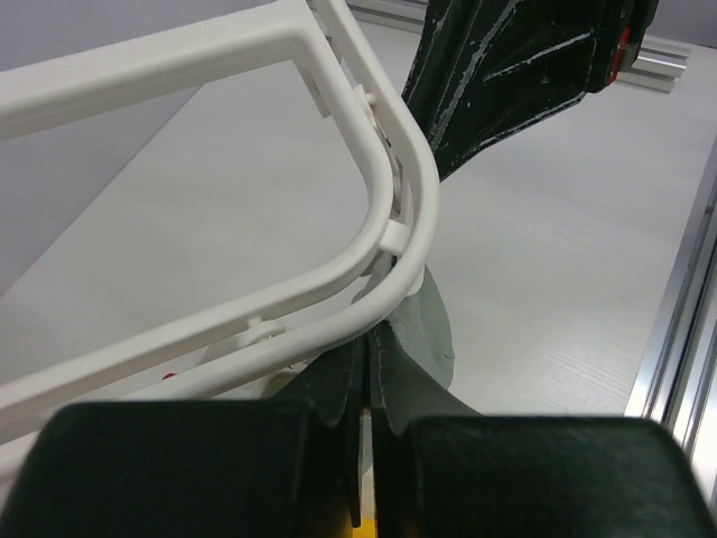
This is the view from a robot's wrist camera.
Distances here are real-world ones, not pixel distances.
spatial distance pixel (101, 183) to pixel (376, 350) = 64.0 cm.
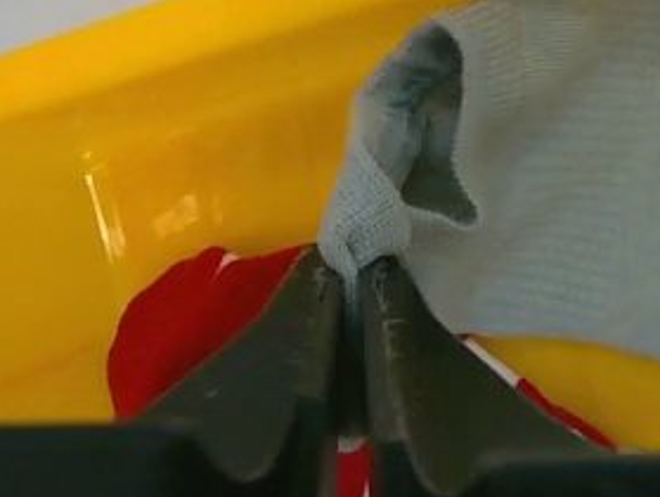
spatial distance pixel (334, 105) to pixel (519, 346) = 6.6 cm.
